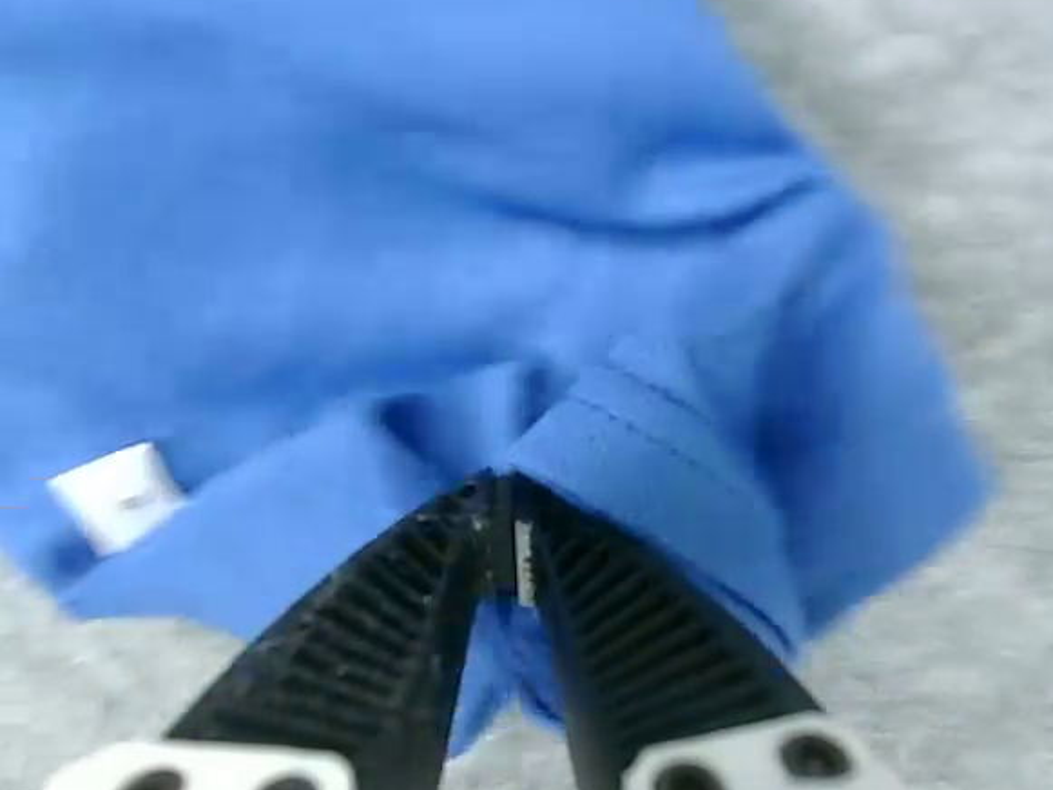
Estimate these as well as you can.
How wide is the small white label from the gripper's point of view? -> 2.0 cm
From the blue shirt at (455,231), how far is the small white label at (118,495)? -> 7.9 cm
